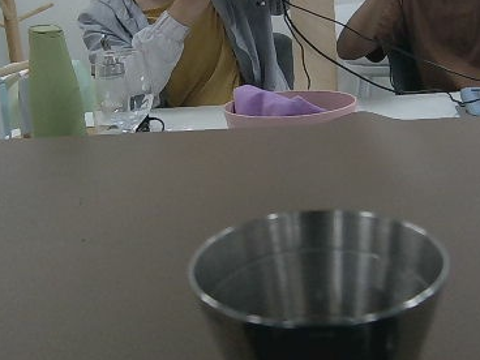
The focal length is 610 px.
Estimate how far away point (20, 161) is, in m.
0.65
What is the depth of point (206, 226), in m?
0.43
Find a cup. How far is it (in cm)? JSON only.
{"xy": [317, 299], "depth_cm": 13.4}
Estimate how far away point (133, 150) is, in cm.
65.6
